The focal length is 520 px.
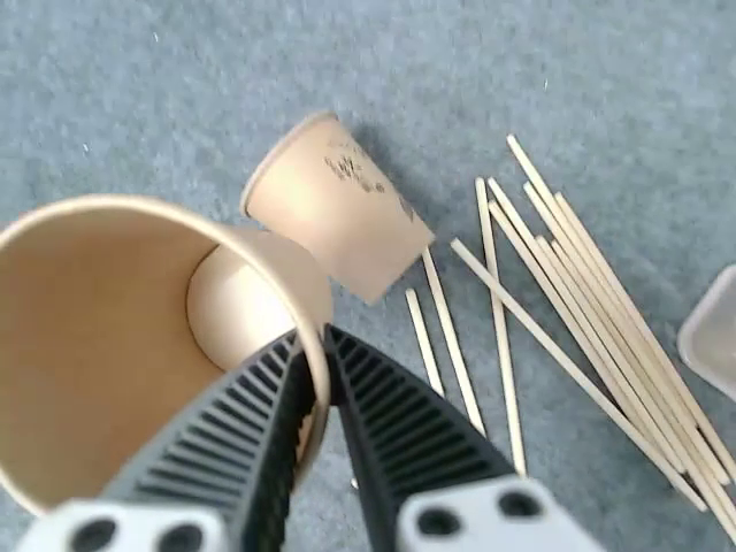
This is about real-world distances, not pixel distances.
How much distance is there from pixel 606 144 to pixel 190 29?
27.5 cm

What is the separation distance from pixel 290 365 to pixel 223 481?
3.4 cm

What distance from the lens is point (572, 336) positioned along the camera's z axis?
11.82 inches

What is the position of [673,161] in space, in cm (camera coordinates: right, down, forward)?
(18.5, -7.1, 31.5)

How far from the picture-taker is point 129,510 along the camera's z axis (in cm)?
7.4

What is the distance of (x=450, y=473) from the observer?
8.6 cm

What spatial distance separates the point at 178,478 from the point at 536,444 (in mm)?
248

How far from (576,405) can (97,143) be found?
0.331 meters

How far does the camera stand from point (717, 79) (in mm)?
323

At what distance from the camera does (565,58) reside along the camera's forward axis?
0.328m

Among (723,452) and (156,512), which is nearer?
(156,512)

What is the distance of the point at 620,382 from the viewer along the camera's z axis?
0.290 metres

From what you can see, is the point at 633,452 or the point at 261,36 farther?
the point at 261,36

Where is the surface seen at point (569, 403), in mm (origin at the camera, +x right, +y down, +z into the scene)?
(114, 70, 294)

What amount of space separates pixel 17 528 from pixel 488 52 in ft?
1.311

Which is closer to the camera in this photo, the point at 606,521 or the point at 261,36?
the point at 606,521

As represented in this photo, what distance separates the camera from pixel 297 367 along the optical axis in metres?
0.116

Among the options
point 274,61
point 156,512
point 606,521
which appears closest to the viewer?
point 156,512

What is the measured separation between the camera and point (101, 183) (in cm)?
32.5

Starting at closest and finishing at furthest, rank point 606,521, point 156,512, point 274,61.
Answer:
point 156,512, point 606,521, point 274,61

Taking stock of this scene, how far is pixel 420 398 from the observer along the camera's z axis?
4.06 inches

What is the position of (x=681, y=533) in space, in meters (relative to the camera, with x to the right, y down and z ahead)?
(0.170, 0.138, 0.280)

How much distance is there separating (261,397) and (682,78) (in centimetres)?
34.2
